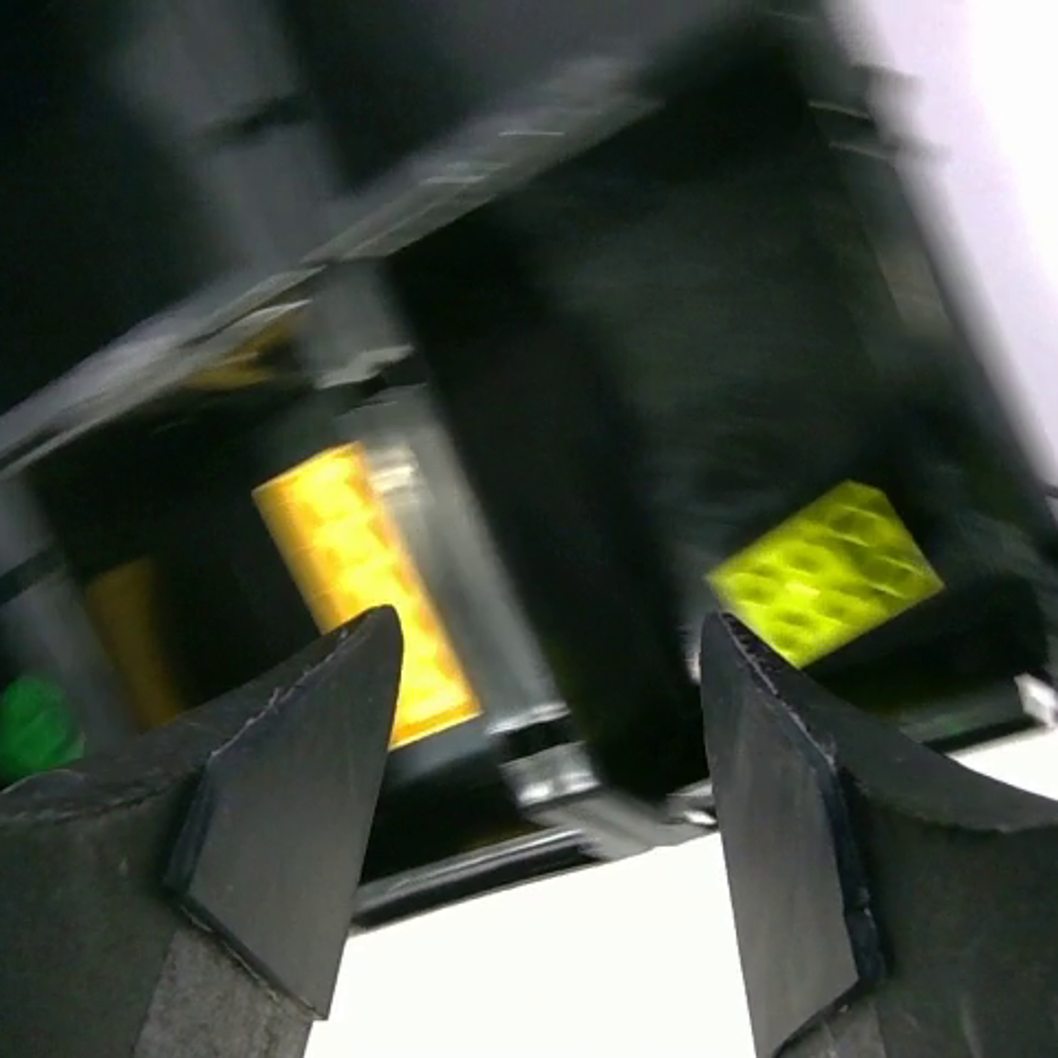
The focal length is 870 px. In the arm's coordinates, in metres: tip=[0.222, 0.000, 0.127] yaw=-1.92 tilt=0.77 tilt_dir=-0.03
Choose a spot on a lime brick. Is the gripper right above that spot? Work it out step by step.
Lime brick: pixel (825, 569)
Going straight down, the gripper lands at: (676, 528)
Offset right in the image ≈ 0.044 m
Offset up in the image ≈ -0.007 m
Image right, in the arm's axes = (cos(yaw), sin(yaw)) = (cos(-1.92), sin(-1.92)) = (-0.342, -0.940)
Image up, in the arm's axes = (-sin(yaw), cos(yaw)) = (0.940, -0.342)
Move = offset right × image right + offset up × image up = 0.044 × (-0.342, -0.940) + (-0.007) × (0.940, -0.342) = (-0.022, -0.039) m
New position = tip + move = (0.222, 0.000) + (-0.022, -0.039) = (0.200, -0.039) m
Distance to move = √((-0.022)² + (-0.039)²) = 0.045 m
Lined up (within 0.02 m)? 0.045 ≥ 0.02, so no
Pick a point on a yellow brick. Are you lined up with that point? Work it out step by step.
Yellow brick: pixel (362, 585)
Going straight down, the gripper lands at: (676, 528)
Offset right in the image ≈ -0.099 m
Offset up in the image ≈ -0.021 m
Image right, in the arm's axes = (cos(yaw), sin(yaw)) = (cos(-1.92), sin(-1.92)) = (-0.342, -0.940)
Image up, in the arm's axes = (-sin(yaw), cos(yaw)) = (0.940, -0.342)
Move = offset right × image right + offset up × image up = -0.099 × (-0.342, -0.940) + (-0.021) × (0.940, -0.342) = (0.014, 0.100) m
New position = tip + move = (0.222, 0.000) + (0.014, 0.100) = (0.236, 0.100) m
Distance to move = √(0.014² + 0.100²) = 0.101 m
Lined up (within 0.02 m)? 0.101 ≥ 0.02, so no
